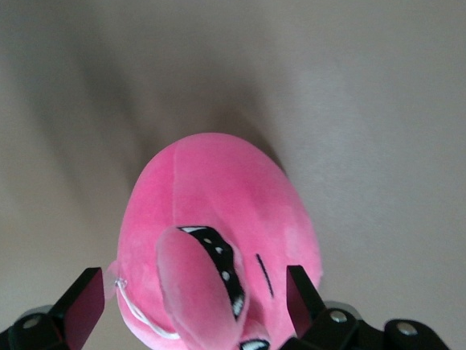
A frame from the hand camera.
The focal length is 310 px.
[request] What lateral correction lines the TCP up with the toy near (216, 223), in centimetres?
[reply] right 1.2 centimetres
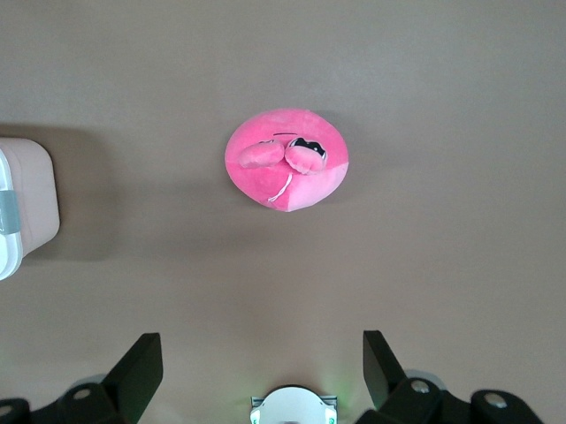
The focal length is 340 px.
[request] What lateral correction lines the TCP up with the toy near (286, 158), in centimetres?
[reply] right 1.5 centimetres
